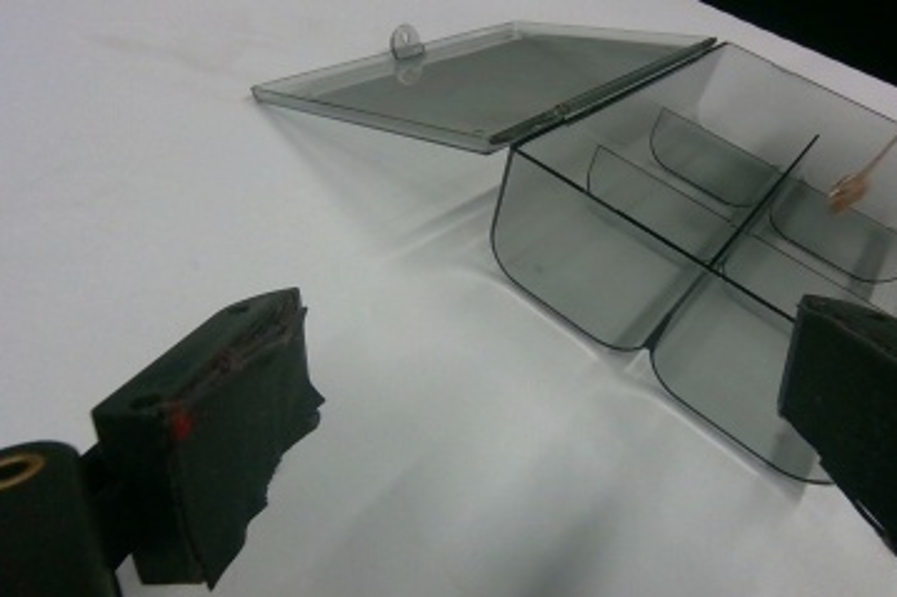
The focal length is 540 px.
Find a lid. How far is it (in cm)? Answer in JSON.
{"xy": [383, 91], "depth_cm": 24.3}
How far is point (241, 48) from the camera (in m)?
0.25
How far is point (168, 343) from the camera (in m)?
0.14
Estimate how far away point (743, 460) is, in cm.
15.0
